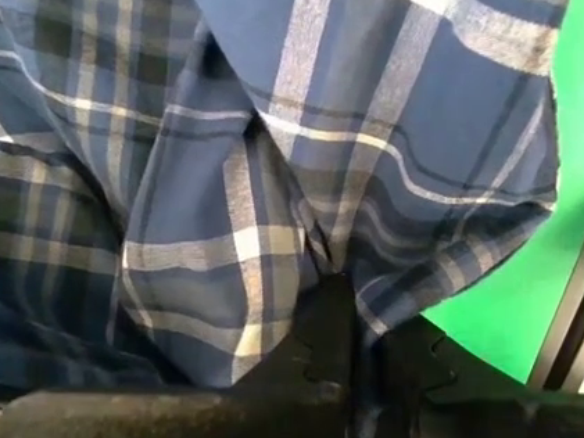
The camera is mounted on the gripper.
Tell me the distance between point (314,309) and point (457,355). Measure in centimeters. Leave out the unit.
2.7
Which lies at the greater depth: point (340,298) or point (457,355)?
point (340,298)
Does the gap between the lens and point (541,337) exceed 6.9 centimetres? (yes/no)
yes
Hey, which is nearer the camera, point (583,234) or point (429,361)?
point (429,361)
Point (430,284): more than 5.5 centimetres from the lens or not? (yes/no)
yes
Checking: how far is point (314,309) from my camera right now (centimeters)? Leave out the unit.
8.4
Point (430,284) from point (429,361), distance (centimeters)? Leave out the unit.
2.5
